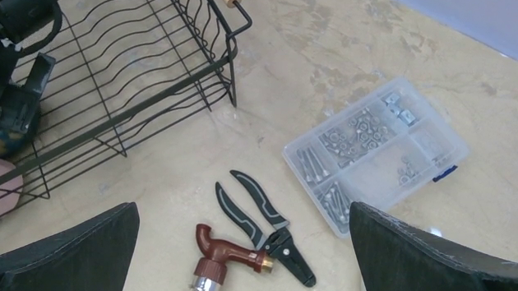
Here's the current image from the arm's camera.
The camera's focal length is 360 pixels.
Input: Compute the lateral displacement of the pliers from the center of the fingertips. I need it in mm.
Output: The off-center distance of the pliers from the gripper centerline is 43mm right.
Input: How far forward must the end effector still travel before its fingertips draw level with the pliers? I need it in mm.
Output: Moving straight along its axis, the tool tip reaches the level of the pliers after 143mm.
